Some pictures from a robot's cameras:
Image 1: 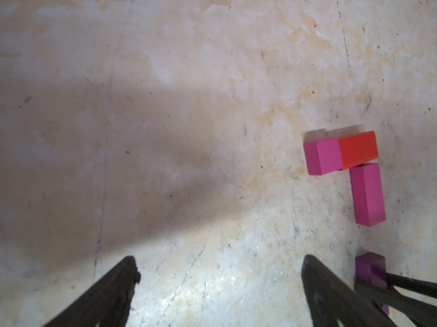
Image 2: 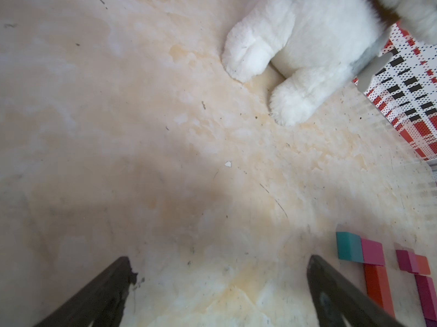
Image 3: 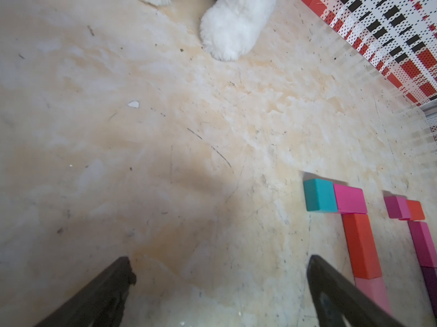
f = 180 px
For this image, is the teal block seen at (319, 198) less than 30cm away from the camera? Yes.
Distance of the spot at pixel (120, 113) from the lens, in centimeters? 12.5
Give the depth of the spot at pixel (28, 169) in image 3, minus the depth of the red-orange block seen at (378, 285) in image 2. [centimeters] -13.9
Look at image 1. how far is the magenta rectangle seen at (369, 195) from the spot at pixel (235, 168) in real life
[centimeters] 15.3
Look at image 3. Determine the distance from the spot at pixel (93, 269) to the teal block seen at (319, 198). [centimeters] 18.5
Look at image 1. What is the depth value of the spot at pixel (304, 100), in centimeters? 18.3
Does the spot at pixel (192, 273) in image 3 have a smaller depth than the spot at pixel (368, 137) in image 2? Yes.
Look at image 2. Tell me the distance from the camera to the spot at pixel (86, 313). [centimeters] 6.6
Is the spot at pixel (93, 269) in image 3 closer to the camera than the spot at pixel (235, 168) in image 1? Yes.
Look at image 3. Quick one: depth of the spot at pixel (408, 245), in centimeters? 27.9
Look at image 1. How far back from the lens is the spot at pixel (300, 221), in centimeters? 17.6
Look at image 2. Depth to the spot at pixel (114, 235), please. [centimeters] 11.4
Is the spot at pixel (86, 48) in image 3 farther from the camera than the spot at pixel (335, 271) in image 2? Yes.
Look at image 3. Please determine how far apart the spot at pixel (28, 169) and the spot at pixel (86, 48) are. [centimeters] 8.3
